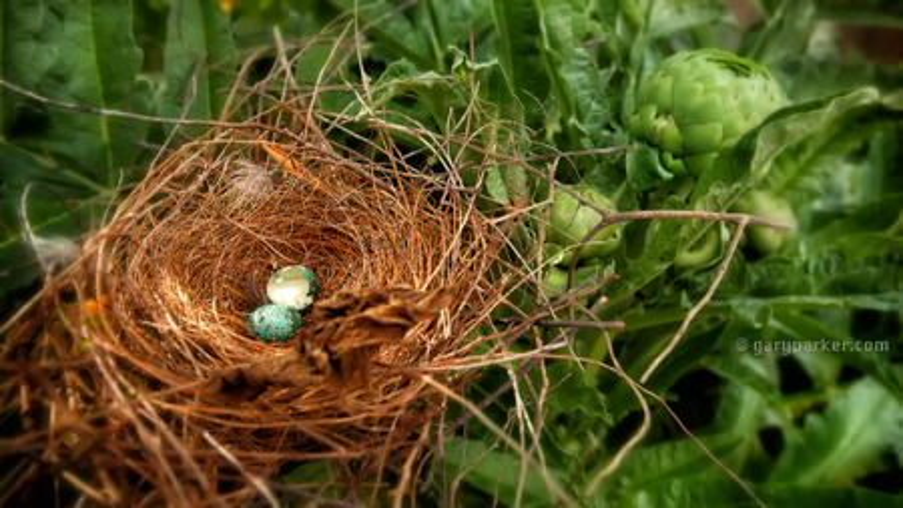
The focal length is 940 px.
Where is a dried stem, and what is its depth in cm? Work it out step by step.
Location: (701, 302)
Edges: (645, 382), (749, 217)
Size in pixels = √((749 − 645)² + (382 − 217)²) = 195 px
Physical size ≈ 8.9 cm
Depth = focal length × physical size / size in pixels = 940 × 8.9 / 195 = 42.9 cm
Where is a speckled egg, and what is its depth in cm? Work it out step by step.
Location: (273, 322)
Edges: (247, 324), (299, 320)
Size in pixels = √((299 − 247)² + (324 − 320)²) = 52 px
Physical size ≈ 2.9 cm
Depth = focal length × physical size / size in pixels = 940 × 2.9 / 52 = 52.4 cm
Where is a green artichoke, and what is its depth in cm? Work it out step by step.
Location: (697, 113)
Edges: (629, 163), (763, 67)
Size in pixels = √((763 − 629)² + (163 − 67)²) = 165 px
Physical size ≈ 9.0 cm
Depth = focal length × physical size / size in pixels = 940 × 9.0 / 165 = 51.3 cm
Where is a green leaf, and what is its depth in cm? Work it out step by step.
Location: (779, 139)
Edges: (691, 199), (873, 89)
Size in pixels = √((873 − 691)² + (199 − 89)²) = 213 px
Physical size ≈ 11.0 cm
Depth = focal length × physical size / size in pixels = 940 × 11.0 / 213 = 48.5 cm
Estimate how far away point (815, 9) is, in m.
0.636
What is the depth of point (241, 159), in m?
0.539
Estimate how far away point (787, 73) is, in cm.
64.9
